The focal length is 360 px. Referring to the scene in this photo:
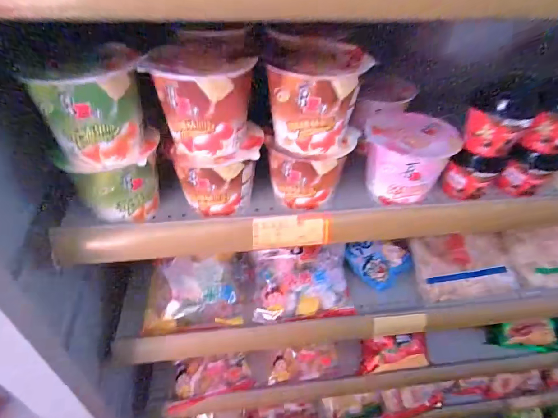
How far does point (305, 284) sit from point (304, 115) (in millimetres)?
307

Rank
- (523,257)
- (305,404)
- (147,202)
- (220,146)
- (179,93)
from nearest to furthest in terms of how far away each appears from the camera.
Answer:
(179,93) < (220,146) < (147,202) < (523,257) < (305,404)

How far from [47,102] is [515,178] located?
1.704 ft

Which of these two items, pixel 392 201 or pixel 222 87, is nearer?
pixel 222 87

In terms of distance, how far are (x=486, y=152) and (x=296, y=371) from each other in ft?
1.837

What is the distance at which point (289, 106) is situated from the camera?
336 mm

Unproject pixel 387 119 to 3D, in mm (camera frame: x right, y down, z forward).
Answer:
(135, -112, 444)

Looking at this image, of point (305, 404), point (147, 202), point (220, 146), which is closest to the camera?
point (220, 146)

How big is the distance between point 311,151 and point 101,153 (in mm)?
201

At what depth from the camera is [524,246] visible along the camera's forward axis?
0.704 m

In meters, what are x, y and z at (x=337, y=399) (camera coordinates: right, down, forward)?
(0.157, 0.511, 0.956)

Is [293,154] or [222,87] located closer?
[222,87]

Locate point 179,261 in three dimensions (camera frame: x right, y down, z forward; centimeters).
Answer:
(-15.2, 8.0, 54.7)

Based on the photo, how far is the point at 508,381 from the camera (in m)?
1.026

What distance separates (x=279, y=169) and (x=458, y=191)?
0.235 meters

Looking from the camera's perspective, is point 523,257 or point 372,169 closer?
point 372,169

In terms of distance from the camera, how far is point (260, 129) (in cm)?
38.9

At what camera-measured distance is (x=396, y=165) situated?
1.277 feet

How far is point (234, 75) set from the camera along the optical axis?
0.317 metres

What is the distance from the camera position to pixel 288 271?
563mm

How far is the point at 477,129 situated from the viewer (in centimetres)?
39.9

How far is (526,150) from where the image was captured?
0.427 metres

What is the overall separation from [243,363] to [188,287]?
27.0cm
